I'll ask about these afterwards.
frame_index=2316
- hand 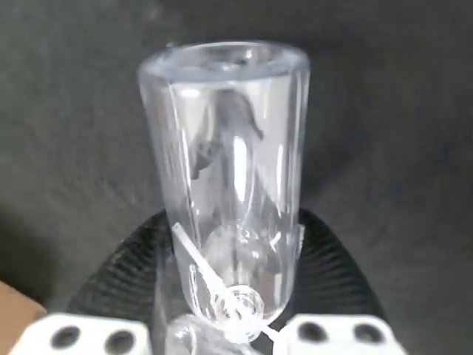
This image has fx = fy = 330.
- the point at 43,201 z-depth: 5.5 in
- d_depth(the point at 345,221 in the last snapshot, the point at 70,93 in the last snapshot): 0.8 in
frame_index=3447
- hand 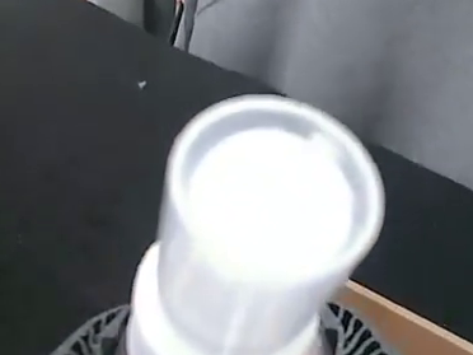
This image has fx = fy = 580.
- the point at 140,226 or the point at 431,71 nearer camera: the point at 140,226
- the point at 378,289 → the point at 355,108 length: 10.7 in
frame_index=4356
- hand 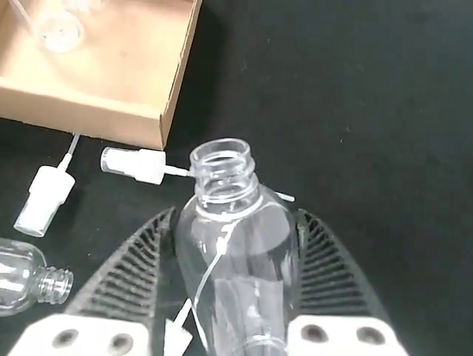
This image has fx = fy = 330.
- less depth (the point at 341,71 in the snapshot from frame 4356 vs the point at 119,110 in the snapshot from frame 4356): the point at 119,110 in the snapshot from frame 4356
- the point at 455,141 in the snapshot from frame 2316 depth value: 4.5 in
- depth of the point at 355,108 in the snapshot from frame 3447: 22.6 in
